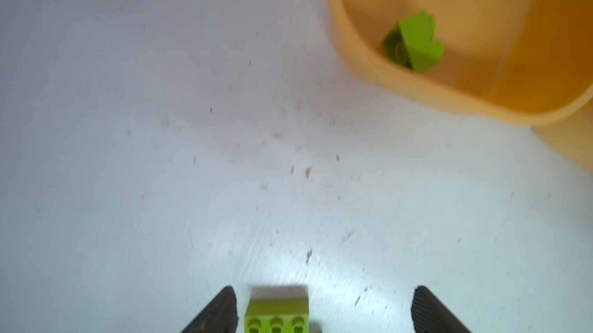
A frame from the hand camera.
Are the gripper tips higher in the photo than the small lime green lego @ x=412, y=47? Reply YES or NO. NO.
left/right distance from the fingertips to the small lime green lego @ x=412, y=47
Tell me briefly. Just about 5.7 cm to the right.
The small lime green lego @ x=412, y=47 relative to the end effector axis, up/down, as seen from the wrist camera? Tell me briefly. About 8.4 cm up.
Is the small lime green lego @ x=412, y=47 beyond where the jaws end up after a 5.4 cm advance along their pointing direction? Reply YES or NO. YES.
